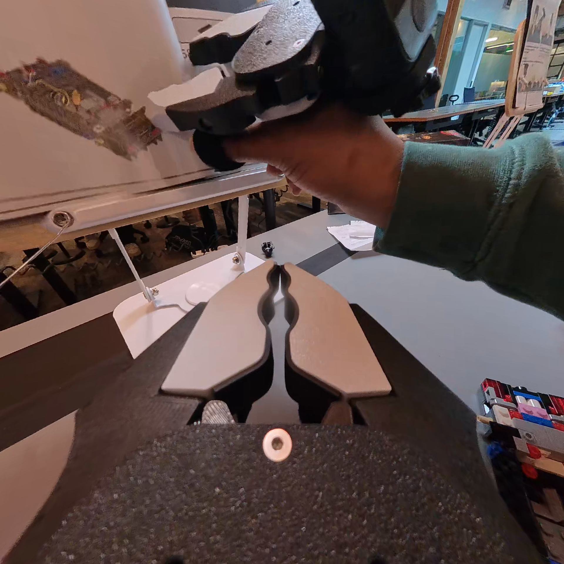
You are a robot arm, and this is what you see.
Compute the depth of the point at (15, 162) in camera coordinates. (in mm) 148 millimetres
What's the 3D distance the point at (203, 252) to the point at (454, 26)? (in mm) 5307 millimetres
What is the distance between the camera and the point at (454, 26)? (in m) 3.635 metres
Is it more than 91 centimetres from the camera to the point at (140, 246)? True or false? True
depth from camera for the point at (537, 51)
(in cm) 74.6 centimetres
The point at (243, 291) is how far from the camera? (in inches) 4.0 inches
